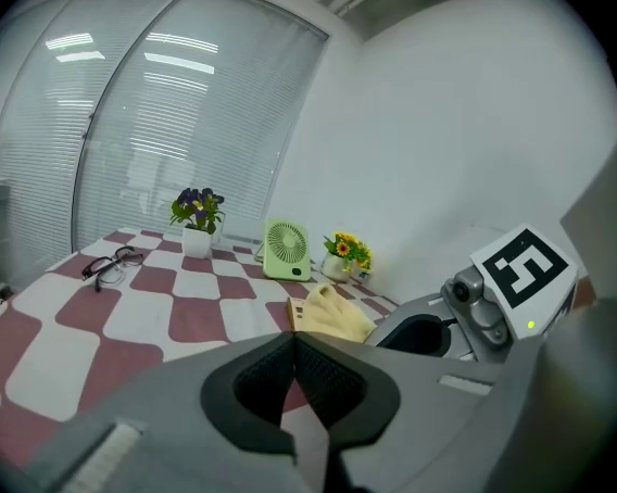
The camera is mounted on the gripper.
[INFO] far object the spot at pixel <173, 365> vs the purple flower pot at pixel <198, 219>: the purple flower pot at pixel <198, 219>
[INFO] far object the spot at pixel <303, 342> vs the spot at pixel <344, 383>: the spot at pixel <303, 342>
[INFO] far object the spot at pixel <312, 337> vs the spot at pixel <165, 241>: the spot at pixel <165, 241>
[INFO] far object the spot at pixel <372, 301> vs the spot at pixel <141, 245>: the spot at pixel <372, 301>
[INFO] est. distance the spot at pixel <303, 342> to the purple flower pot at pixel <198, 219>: 32.5 cm
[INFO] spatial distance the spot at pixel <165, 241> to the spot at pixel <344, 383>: 48.0 cm
